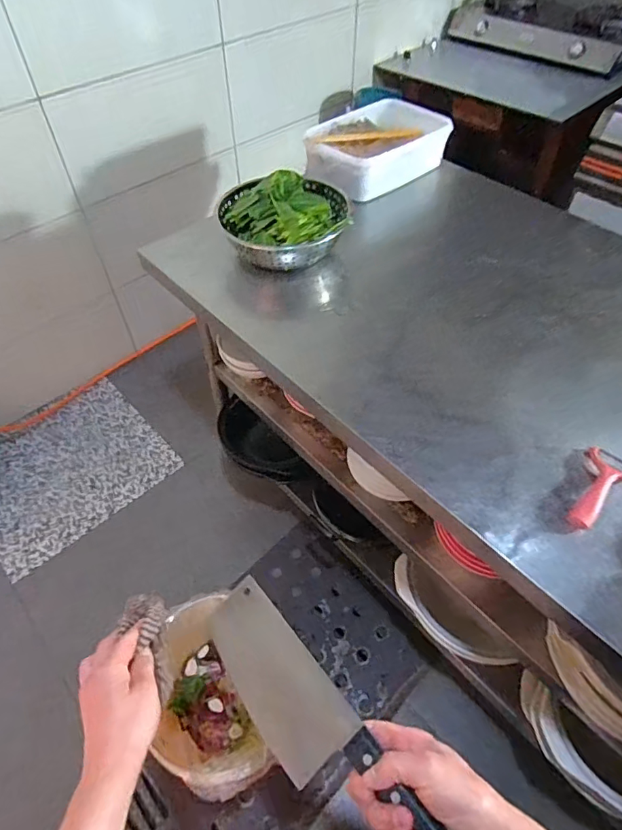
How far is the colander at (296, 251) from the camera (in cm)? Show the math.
Endpoints: (215, 212), (350, 212)
Actual size ≈ 27.4 cm
Size in pixels = 350 - 215 = 135 px
Focal length ≈ 500 px
Depth = focal length · actual size / size in pixels = 500 · 27.4 / 135 = 101.5 cm
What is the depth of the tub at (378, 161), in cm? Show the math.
Endpoints: (306, 175), (450, 119)
Actual size ≈ 38.0 cm
Size in pixels = √((450 - 306)² + (175 - 119)²) = 155 px
Depth = focal length · actual size / size in pixels = 500 · 38.0 / 155 = 122.6 cm
